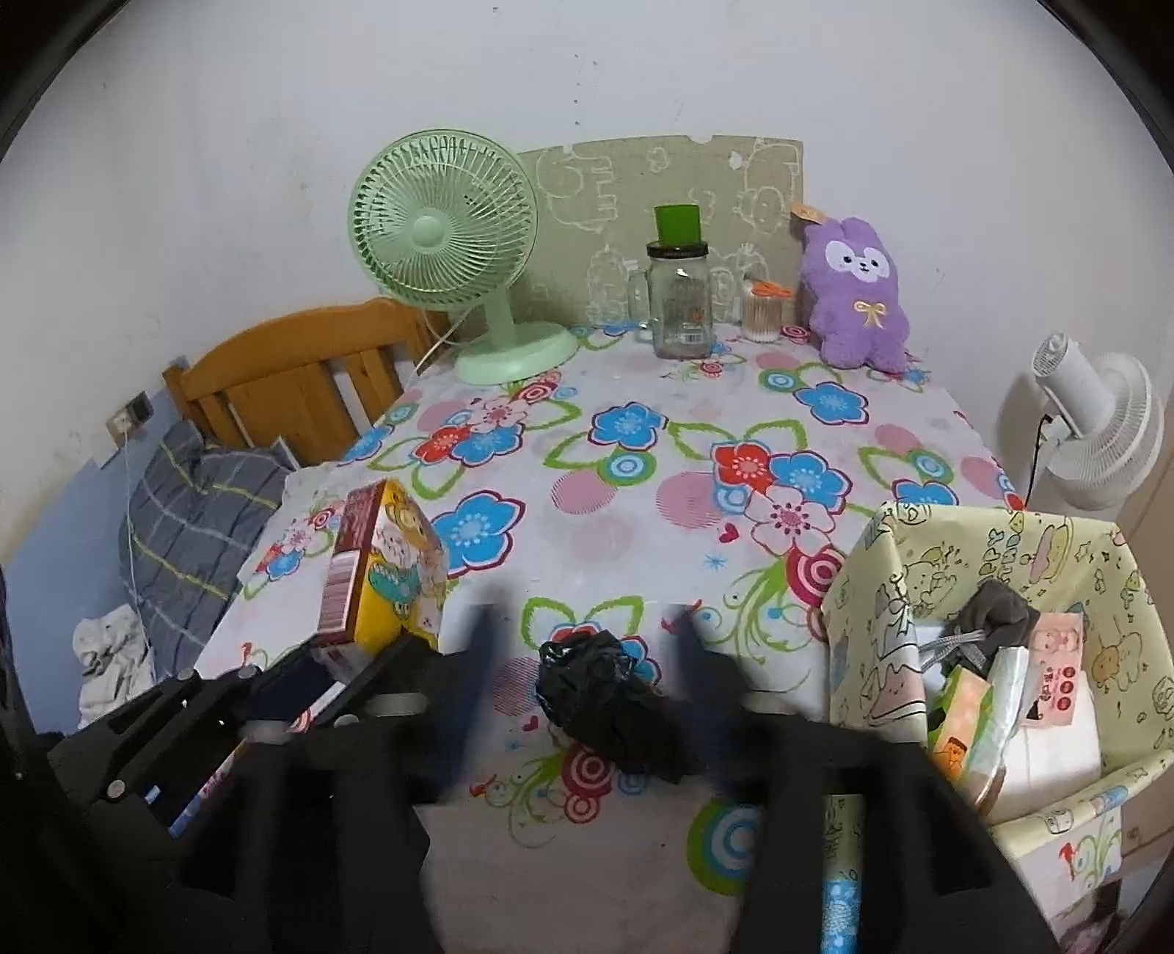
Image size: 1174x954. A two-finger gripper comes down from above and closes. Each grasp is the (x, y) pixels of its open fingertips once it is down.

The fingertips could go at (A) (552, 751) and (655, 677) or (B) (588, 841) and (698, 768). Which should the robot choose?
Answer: A

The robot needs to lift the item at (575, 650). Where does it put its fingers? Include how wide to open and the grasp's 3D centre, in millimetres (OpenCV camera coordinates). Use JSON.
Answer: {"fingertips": [[544, 752], [663, 685]], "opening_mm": 70, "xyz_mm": [11, 109, 211]}

